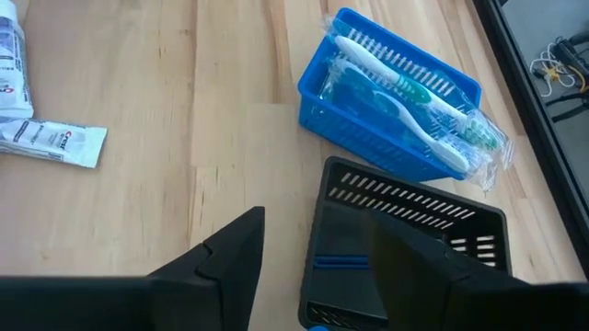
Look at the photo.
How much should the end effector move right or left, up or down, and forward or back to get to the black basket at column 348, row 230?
right by 3.7 cm, down by 8.3 cm, forward by 12.2 cm

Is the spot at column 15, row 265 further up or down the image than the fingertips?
down

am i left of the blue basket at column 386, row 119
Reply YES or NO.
YES

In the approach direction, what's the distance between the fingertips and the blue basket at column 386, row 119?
17.0 cm

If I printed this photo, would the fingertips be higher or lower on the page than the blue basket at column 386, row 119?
lower

